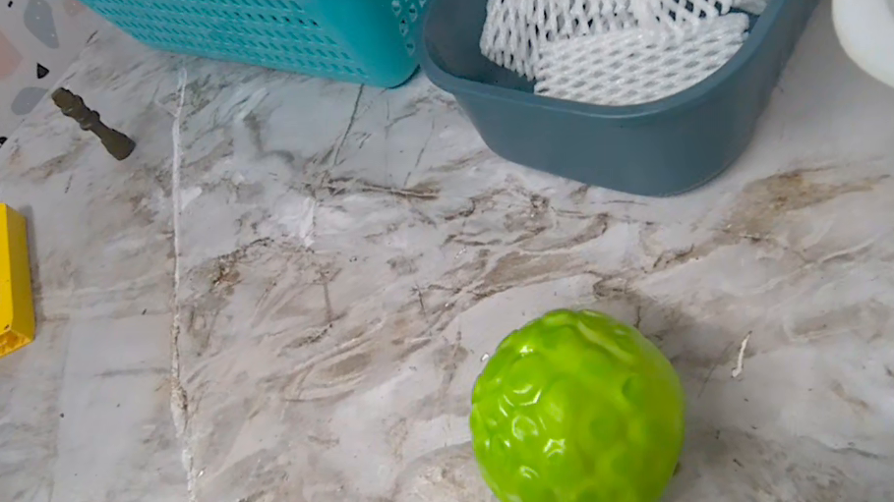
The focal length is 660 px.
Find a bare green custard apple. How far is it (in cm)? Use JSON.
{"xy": [576, 422], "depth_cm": 20.1}
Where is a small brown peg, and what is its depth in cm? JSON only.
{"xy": [92, 123], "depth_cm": 45.4}
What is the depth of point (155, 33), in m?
0.476
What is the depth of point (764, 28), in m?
0.238
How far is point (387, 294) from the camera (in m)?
0.336
